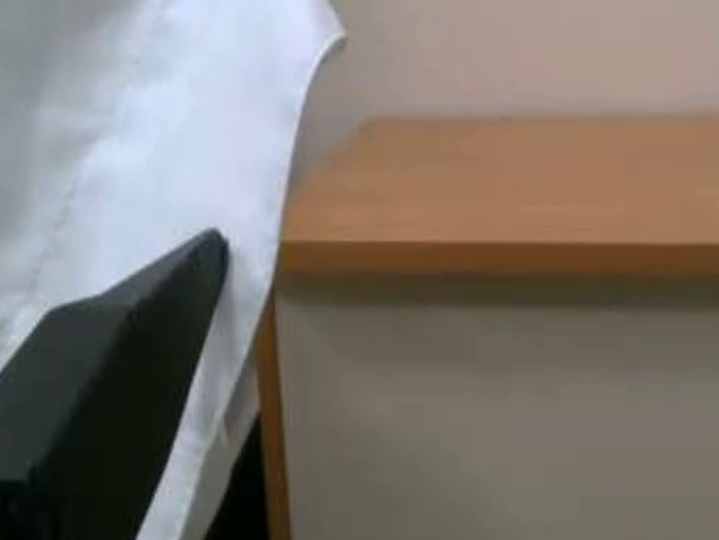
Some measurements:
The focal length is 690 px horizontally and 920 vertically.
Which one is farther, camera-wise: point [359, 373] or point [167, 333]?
Point [359, 373].
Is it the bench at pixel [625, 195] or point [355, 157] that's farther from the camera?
Point [355, 157].
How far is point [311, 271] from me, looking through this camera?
14.4 inches.
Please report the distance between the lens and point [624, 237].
12.8 inches.
